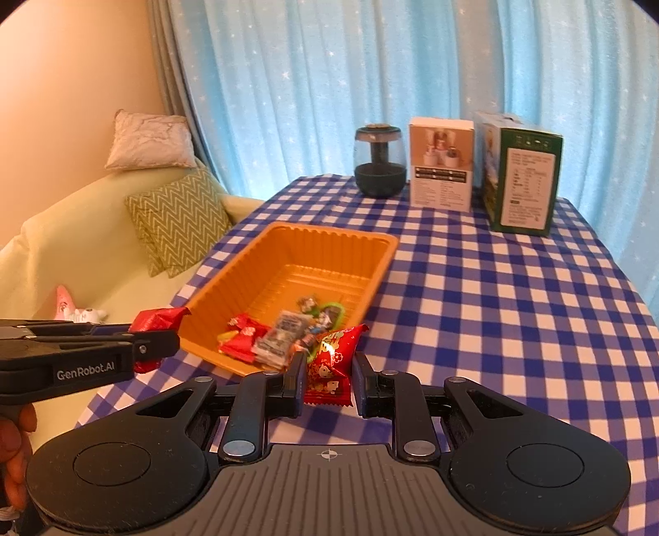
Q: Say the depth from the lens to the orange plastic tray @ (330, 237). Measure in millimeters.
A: 465 mm.
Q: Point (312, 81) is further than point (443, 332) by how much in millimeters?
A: 539 mm.
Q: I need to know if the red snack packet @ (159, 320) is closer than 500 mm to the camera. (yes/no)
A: Yes.
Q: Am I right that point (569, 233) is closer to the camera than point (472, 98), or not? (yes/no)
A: Yes.
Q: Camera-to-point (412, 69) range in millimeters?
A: 710 mm.
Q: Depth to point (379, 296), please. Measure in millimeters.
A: 432 mm.
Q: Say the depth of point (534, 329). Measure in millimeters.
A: 337 mm.
